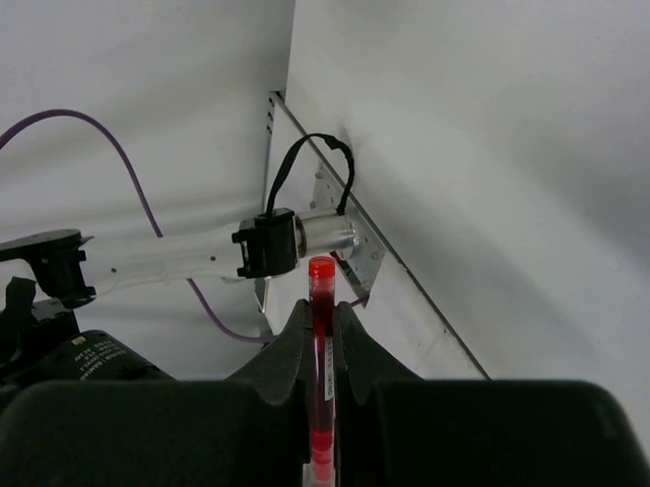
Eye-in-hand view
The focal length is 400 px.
[INFO] farther one between pixel 126,235 and pixel 63,93: pixel 126,235
[INFO] est. distance pixel 394,300 to pixel 63,93 (inches): 24.4
[INFO] farther object (pixel 62,357 | pixel 394,300): pixel 394,300
[INFO] pixel 100,286 observed depth (inches): 19.0
